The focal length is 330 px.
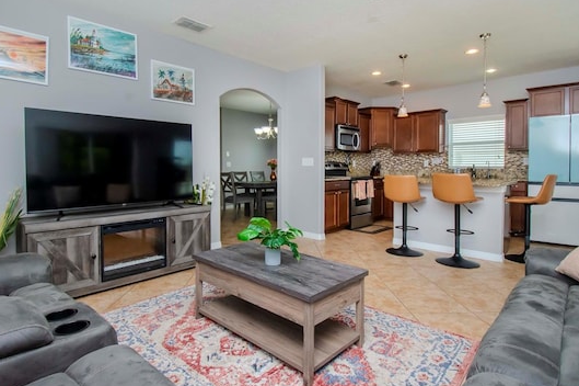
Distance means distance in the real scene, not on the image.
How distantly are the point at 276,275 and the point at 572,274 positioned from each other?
1.70 metres

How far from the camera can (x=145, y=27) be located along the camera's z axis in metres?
3.58

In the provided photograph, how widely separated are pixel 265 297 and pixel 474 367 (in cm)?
111

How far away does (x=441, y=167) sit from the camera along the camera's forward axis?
6.76 meters

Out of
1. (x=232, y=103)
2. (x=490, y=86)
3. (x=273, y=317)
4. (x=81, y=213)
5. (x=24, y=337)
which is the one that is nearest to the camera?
(x=24, y=337)

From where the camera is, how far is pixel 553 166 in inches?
191

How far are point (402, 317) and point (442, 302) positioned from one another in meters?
0.55

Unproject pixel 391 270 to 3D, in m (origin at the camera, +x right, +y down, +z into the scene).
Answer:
(1.14, 0.86, 3.73)

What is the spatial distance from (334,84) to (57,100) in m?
4.76

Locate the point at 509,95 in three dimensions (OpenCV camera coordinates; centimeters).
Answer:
(389, -172, 579)

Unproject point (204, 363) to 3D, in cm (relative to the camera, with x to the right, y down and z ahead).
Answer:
(-51, 100, 196)

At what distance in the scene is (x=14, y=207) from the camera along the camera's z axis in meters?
2.86

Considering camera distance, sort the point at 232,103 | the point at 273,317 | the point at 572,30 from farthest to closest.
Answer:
1. the point at 232,103
2. the point at 572,30
3. the point at 273,317

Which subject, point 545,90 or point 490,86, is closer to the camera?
point 545,90

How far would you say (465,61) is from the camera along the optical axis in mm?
4916

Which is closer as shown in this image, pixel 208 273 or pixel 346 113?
pixel 208 273

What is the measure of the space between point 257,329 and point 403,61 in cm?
441

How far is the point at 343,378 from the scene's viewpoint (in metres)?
1.83

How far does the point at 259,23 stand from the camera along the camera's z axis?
3.53 meters

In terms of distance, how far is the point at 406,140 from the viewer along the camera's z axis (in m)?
6.85

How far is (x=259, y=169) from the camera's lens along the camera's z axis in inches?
383

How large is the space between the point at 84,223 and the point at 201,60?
2487 millimetres
